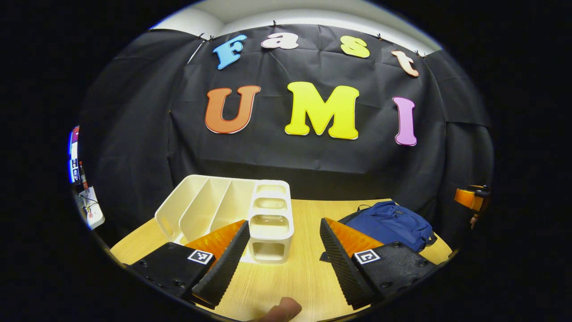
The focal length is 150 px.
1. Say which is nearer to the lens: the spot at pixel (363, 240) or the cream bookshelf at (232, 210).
the spot at pixel (363, 240)
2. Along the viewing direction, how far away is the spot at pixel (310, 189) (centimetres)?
67.0 centimetres
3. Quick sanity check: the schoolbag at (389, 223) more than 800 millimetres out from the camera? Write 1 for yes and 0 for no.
0
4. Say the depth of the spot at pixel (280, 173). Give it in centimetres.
66.2 centimetres
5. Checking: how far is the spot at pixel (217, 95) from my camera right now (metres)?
0.613 metres
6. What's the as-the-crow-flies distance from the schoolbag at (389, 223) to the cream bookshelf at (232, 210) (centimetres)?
54.4 centimetres
